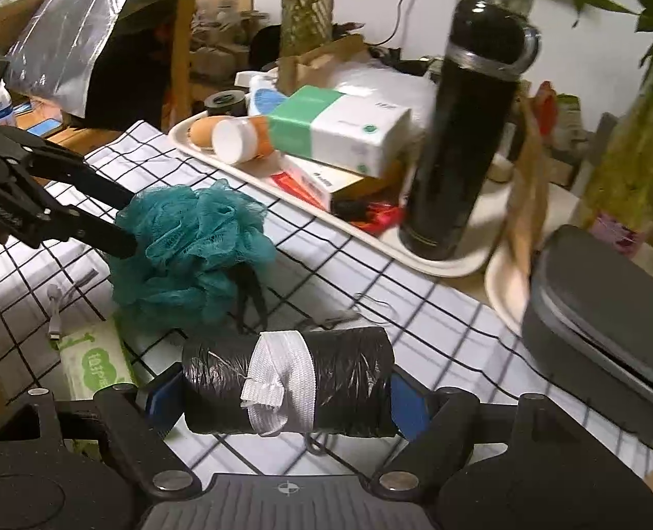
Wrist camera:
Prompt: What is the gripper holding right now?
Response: It is holding a black plastic roll with a white band around it.

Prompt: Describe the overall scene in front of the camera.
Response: A cluttered table is covered with a white cloth that has a black grid pattern. On it are a teal mesh bath puff, a small green and white packet, a dark grey case and a pale tray holding boxes, bottles and a tall black flask. In the foreground a black gripper holds a dark roll, and another black gripper or arm reaches in from the left.

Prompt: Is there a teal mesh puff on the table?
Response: Yes, a teal mesh puff is lying on the grid-patterned cloth.

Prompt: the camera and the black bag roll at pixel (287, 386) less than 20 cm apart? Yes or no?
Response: yes

